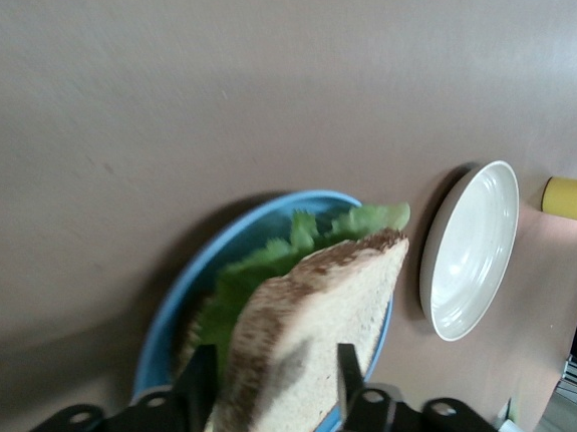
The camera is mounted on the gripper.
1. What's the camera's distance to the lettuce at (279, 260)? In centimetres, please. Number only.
20.1
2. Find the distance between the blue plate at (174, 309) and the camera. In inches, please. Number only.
7.4
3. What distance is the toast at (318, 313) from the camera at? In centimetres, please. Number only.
15.8
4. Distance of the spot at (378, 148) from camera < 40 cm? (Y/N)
Y.
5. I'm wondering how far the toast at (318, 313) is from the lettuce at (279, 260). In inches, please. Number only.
2.0
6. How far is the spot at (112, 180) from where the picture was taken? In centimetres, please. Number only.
17.3
